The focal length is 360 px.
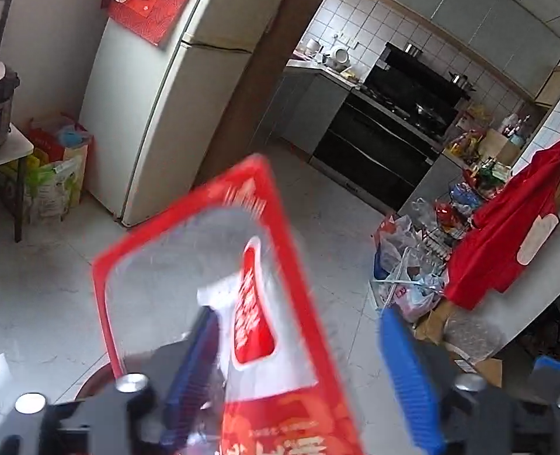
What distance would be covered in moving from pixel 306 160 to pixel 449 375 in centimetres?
319.7

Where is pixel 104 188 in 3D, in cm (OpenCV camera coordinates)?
(-80.4, -17.7, 150.1)

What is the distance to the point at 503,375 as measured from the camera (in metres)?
2.026

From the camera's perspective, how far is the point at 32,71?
3.735 feet

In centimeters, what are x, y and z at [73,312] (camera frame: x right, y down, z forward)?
(-74.1, 30.3, 111.0)

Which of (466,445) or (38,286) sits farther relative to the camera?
(38,286)

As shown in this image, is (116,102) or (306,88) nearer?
(116,102)

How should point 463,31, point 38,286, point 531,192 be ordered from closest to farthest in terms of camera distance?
point 38,286, point 531,192, point 463,31

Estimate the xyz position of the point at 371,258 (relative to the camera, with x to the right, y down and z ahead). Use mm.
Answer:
(624, 211, 2418)

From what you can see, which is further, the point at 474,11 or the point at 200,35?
the point at 474,11

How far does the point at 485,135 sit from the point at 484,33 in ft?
3.163

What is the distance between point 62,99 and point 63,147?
0.316m

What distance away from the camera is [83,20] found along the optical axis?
3.920 feet

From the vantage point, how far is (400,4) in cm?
263.4

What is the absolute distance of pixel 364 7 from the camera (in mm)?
2979

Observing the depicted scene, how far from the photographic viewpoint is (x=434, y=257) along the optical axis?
6.880 ft

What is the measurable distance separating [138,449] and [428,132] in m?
3.228

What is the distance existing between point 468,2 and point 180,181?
2.811 metres

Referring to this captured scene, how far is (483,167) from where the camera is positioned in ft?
7.219

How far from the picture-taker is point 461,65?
2841 mm

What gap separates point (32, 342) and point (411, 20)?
3664mm

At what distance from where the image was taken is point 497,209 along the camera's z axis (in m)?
1.528

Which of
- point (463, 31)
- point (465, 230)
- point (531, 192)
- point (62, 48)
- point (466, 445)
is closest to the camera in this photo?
point (466, 445)
